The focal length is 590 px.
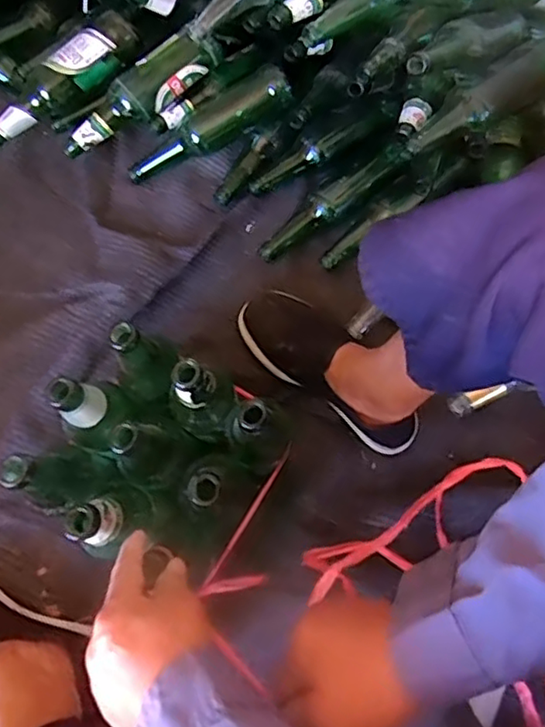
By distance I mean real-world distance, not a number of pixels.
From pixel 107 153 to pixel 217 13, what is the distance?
0.855 feet

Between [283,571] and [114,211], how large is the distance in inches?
19.90

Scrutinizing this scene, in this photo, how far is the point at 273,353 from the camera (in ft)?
2.51

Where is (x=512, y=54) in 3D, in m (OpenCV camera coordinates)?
(0.306, -0.391, 0.677)

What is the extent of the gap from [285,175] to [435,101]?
0.779 feet

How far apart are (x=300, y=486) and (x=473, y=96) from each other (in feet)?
1.69

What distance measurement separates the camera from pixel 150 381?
2.103 feet

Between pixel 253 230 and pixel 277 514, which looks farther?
pixel 253 230

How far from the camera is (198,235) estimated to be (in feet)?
2.70

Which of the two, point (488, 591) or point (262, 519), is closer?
point (488, 591)

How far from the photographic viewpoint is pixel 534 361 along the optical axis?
1.203ft

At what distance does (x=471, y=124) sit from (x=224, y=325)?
1.323 feet

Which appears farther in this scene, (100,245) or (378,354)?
(100,245)

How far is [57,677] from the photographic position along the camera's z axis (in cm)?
64.7

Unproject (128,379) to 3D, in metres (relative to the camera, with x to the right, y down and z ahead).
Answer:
(-0.142, 0.010, 0.616)

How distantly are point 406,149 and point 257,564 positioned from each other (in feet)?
1.61

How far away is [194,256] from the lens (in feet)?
2.63

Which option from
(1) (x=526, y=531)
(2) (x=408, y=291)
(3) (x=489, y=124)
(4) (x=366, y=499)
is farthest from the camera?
(4) (x=366, y=499)

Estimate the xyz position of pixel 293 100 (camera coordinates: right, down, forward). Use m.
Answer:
(0.029, -0.365, 0.769)

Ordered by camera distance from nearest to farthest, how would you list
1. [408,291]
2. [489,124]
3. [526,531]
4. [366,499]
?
[526,531]
[408,291]
[489,124]
[366,499]

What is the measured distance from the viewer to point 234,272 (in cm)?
82.2

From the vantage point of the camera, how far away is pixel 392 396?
67.2 centimetres

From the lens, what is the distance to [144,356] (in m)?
0.58
